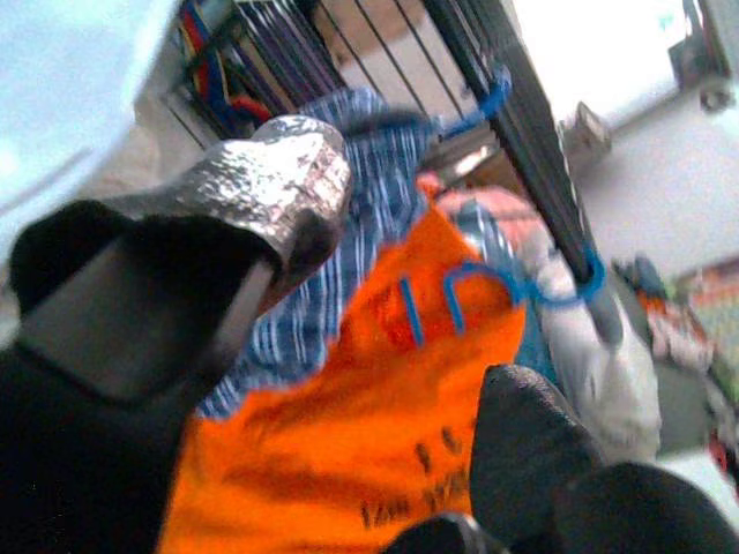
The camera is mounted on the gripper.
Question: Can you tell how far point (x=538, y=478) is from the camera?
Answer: around 89 millimetres

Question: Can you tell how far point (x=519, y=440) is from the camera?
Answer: around 98 millimetres

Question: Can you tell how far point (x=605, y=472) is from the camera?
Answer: around 68 millimetres

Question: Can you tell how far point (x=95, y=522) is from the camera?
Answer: around 47 millimetres

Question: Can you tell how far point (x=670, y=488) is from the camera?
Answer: around 61 millimetres

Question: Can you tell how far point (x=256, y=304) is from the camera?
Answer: around 63 millimetres

